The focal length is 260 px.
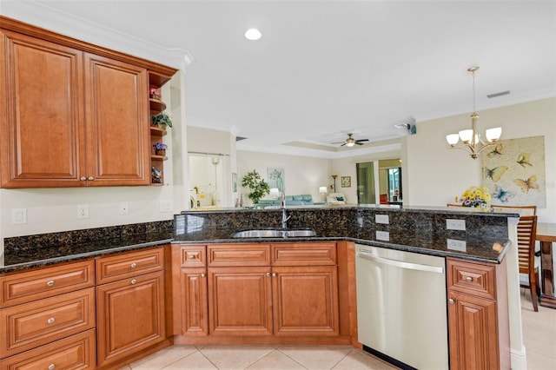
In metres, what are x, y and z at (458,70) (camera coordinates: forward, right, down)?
(3.10, 2.11, -1.34)

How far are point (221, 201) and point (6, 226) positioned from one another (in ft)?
12.5

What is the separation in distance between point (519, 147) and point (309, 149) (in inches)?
236

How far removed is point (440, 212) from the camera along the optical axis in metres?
2.12

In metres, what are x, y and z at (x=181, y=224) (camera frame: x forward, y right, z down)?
(2.67, -0.98, 0.40)

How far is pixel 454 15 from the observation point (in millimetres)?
2082

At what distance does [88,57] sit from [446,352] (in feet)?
10.4

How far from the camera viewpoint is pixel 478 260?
1447mm

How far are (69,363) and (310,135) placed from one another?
20.2 ft

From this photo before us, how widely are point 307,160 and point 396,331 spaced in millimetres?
8271

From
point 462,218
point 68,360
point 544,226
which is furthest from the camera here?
point 544,226

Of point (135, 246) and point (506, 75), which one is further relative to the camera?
point (506, 75)

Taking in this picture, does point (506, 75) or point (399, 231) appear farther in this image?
point (506, 75)

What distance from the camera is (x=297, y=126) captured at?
575 centimetres

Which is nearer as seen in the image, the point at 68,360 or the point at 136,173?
the point at 68,360

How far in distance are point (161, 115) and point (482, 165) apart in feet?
15.7

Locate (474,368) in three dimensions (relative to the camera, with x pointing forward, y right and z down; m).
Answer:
(1.46, 1.08, 1.01)

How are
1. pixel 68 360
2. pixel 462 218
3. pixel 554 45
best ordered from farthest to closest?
pixel 554 45 > pixel 462 218 > pixel 68 360

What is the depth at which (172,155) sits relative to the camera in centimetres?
268

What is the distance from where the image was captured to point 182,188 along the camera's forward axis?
2.67 metres

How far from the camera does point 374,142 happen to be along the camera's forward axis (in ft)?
28.4

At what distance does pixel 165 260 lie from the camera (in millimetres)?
2117

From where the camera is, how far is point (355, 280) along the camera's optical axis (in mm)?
2008
